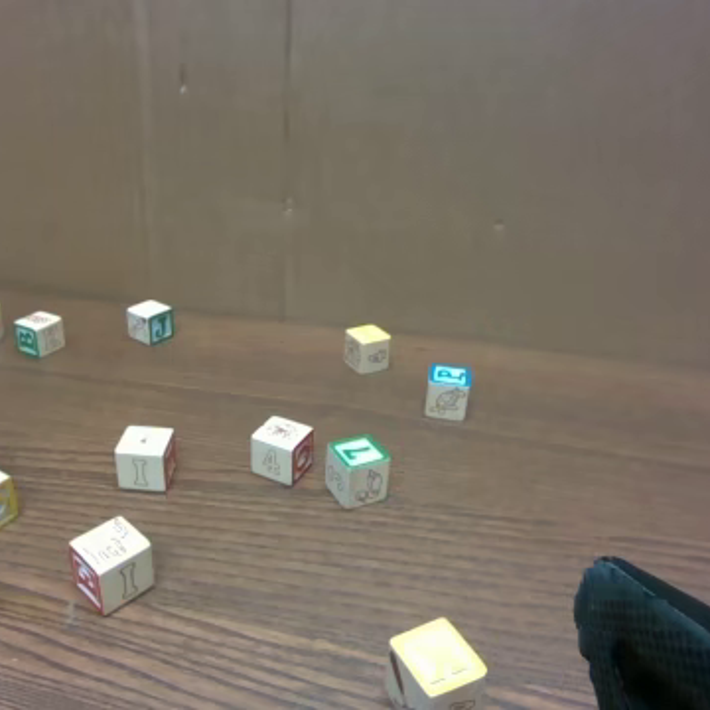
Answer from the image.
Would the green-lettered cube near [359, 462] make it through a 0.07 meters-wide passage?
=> yep
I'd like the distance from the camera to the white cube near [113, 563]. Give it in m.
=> around 0.307 meters
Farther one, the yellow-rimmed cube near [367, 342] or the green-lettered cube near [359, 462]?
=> the yellow-rimmed cube
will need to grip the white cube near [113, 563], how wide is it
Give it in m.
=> around 0.040 meters
